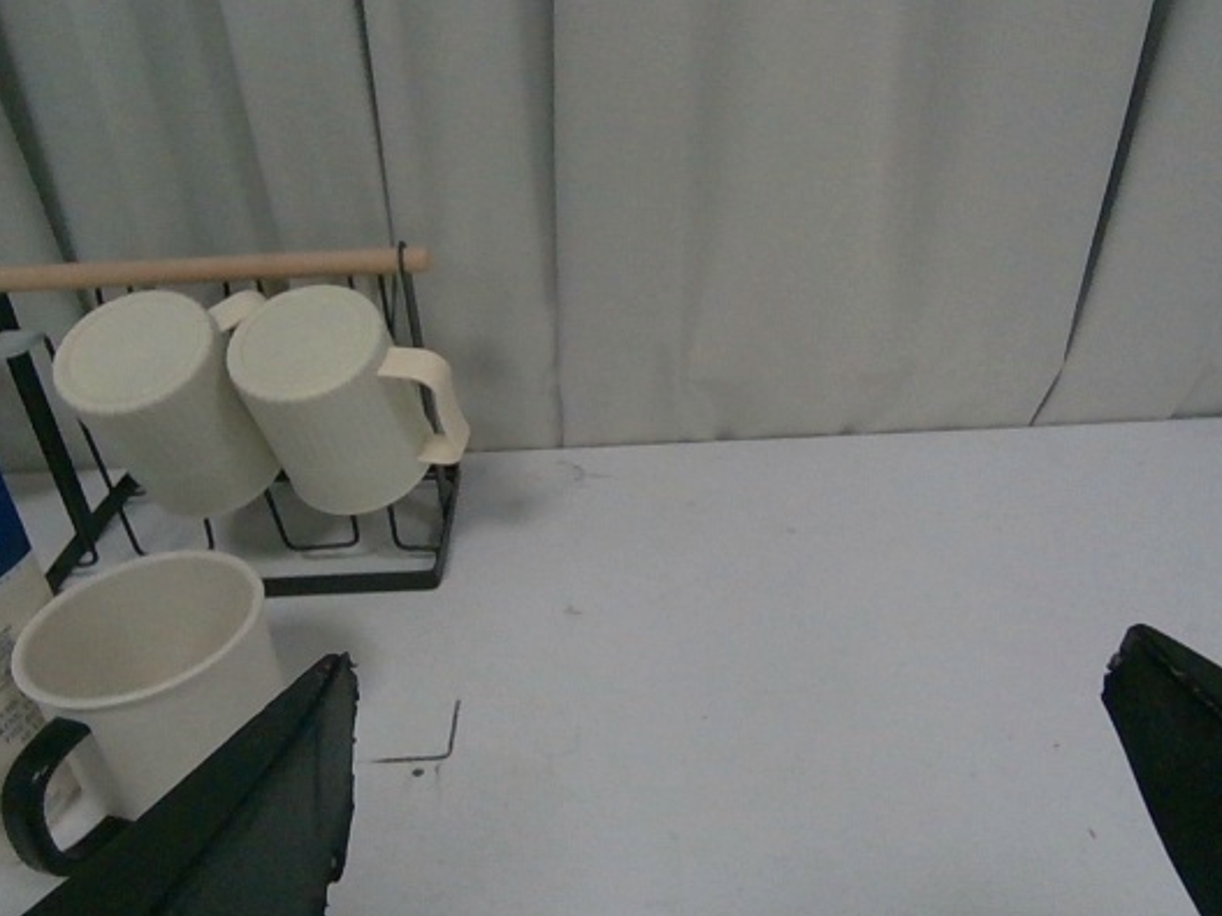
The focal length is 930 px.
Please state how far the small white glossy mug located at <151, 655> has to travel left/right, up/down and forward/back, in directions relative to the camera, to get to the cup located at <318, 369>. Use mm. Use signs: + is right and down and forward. (+76, -131, +5)
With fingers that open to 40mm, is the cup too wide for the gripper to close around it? yes
